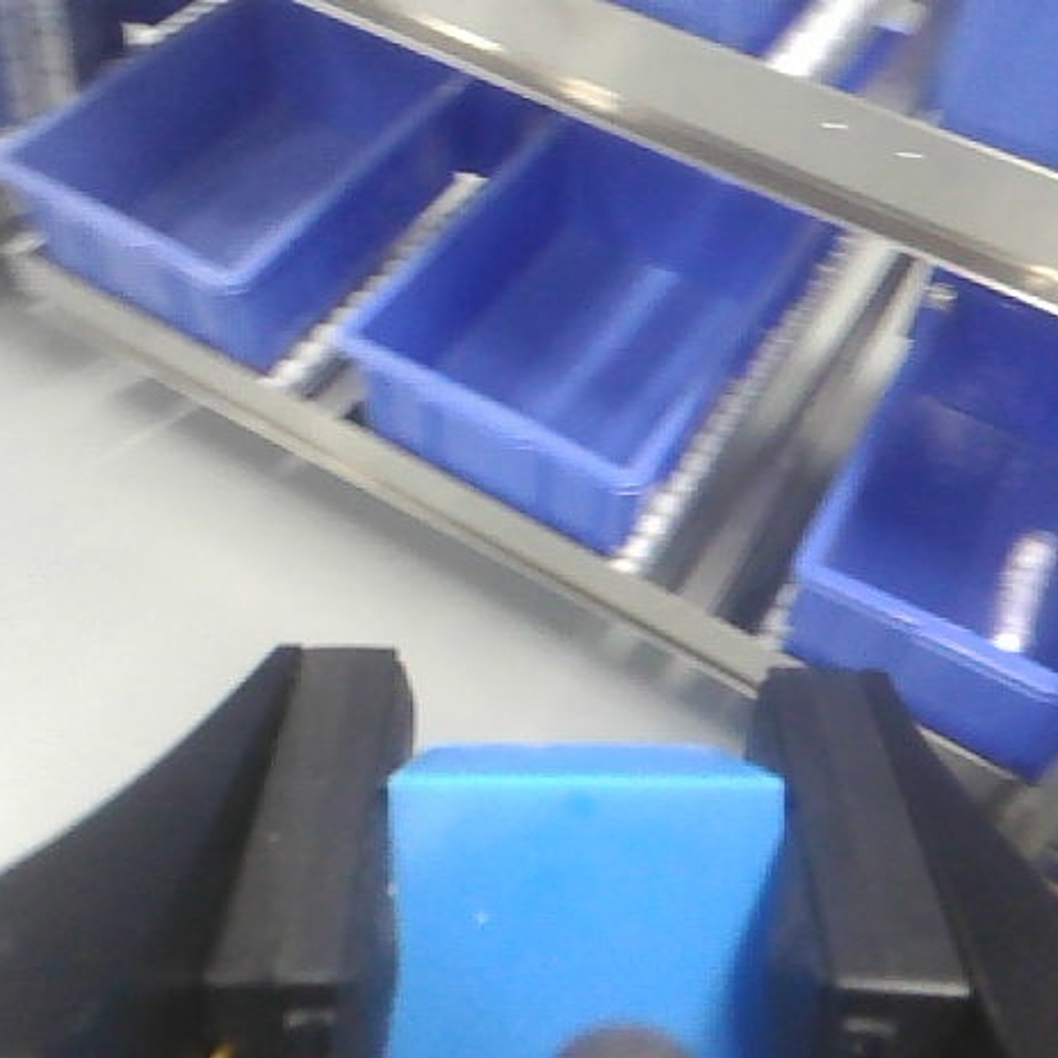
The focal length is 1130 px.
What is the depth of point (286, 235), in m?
1.197
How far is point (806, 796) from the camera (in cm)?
10.0
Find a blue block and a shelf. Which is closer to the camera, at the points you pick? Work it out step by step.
Blue block: at (587, 915), depth: about 10.0 cm
Shelf: at (872, 160), depth: about 78.3 cm
Depths: 10.0 < 78.3
Answer: blue block
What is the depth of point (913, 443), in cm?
132.7
